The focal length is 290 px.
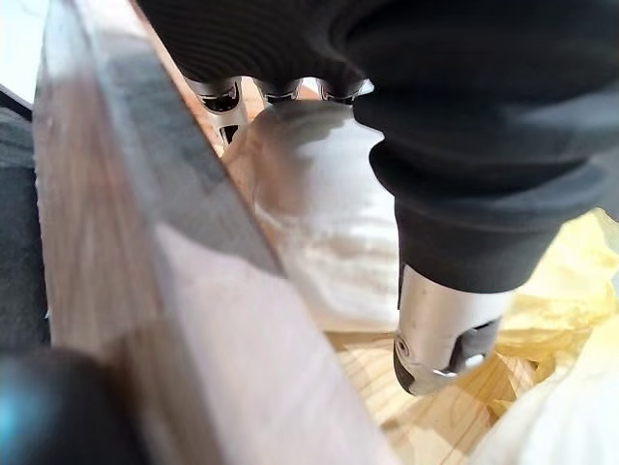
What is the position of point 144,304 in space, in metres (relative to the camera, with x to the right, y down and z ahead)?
(-0.037, 0.013, 0.063)

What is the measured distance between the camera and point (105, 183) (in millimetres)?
79

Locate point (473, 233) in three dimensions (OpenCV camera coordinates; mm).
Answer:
(34, -2, 65)

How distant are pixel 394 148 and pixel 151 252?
0.057 m

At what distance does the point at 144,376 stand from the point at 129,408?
0.037 feet

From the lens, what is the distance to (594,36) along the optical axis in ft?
0.122

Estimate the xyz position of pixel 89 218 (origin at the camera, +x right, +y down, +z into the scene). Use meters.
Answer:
(-0.067, -0.007, 0.086)

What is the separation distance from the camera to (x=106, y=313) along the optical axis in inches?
3.00

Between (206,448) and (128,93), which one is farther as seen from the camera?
(128,93)

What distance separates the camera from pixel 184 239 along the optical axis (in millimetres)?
65

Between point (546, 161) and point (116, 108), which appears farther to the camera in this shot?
point (116, 108)

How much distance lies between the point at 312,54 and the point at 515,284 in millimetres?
77

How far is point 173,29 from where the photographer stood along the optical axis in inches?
2.93

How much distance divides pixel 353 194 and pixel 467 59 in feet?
0.220

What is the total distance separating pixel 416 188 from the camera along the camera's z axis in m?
0.063

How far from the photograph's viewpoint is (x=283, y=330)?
0.061 metres

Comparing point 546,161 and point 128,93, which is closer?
point 546,161

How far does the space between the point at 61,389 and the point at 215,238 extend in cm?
4.4

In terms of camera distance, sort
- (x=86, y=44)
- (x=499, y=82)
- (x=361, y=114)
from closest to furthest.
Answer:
(x=499, y=82)
(x=361, y=114)
(x=86, y=44)

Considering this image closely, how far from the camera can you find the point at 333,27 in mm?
57

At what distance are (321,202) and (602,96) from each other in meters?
0.078

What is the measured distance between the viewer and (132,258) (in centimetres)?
6.7

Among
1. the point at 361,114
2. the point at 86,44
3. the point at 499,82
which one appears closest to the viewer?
the point at 499,82
